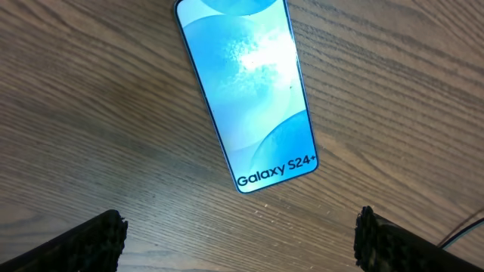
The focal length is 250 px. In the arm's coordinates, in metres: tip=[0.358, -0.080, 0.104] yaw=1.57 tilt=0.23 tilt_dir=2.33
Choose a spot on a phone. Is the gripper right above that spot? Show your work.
Phone: pixel (236, 30)
Going straight down, the gripper lands at: (219, 139)
Error right in the image ≈ 0.013 m
Error up in the image ≈ 0.081 m
Image right, in the arm's axes = (cos(yaw), sin(yaw)) = (cos(1.57), sin(1.57)) = (0.001, 1.000)
Image up, in the arm's axes = (-sin(yaw), cos(yaw)) = (-1.000, 0.001)
Move = error right · image right + error up · image up = 0.013 · (0.001, 1.000) + 0.081 · (-1.000, 0.001) = (-0.081, 0.013) m
Target = tip + move = (0.358, -0.080) + (-0.081, 0.013) = (0.277, -0.067) m
Length of the move = √((-0.081)² + 0.013²) = 0.082 m
Lined up (within 0.02 m)? 0.082 ≥ 0.02, so no
